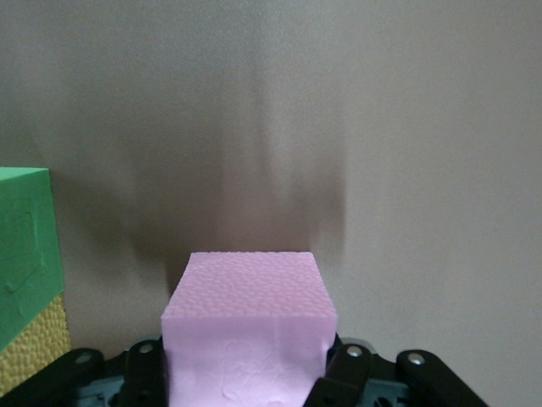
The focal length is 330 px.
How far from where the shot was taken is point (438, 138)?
0.161 m

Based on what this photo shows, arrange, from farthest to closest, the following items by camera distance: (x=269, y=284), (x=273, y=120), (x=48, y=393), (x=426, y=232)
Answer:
(x=426, y=232), (x=273, y=120), (x=269, y=284), (x=48, y=393)

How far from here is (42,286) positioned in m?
0.140

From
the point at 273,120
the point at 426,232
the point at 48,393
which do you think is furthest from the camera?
the point at 426,232

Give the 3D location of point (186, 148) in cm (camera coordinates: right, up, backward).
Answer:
(-3.9, 2.6, -14.9)

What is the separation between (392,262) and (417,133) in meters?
0.067

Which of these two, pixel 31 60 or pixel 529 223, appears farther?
pixel 529 223

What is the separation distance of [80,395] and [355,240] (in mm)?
129

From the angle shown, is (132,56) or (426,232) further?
(426,232)

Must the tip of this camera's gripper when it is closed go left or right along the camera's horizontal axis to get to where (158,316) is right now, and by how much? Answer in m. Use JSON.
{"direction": "left", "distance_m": 0.048}

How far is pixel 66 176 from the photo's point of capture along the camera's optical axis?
0.146 metres

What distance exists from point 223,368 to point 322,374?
3.5 centimetres

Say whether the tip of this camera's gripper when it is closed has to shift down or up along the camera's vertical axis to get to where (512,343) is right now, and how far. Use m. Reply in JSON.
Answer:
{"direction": "down", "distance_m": 0.020}

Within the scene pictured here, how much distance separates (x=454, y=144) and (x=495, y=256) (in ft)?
0.229

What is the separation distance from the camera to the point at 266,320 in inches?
4.27

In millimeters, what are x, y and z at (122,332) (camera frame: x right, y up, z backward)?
(-78, -64, -167)

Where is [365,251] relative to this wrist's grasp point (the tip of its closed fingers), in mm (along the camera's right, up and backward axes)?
(58, 39, -7)

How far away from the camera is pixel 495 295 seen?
0.187 m

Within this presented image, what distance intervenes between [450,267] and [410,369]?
0.095m

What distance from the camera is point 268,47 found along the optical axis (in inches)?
5.60

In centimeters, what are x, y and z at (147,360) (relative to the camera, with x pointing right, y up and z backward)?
(-4.1, -5.0, -10.7)

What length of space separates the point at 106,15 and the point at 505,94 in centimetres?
18.5

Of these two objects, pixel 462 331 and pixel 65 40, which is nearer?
pixel 65 40

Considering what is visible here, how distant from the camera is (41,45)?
0.133m

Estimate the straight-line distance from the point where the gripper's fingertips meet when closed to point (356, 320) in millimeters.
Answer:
58

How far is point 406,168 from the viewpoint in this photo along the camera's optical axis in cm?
16.3

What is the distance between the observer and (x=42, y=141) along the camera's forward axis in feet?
0.463
